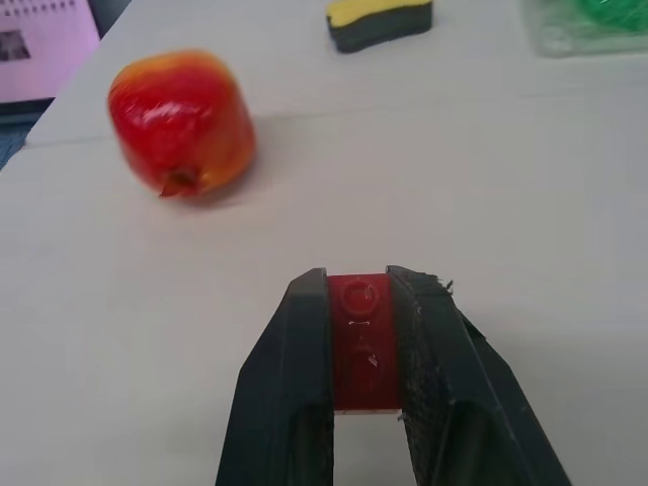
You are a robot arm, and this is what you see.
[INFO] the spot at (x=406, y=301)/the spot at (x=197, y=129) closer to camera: the spot at (x=406, y=301)
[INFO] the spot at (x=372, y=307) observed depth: 9 cm
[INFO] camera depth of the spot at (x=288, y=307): 7 cm
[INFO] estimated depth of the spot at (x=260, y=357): 7 cm
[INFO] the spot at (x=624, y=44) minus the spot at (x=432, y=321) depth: 15 cm
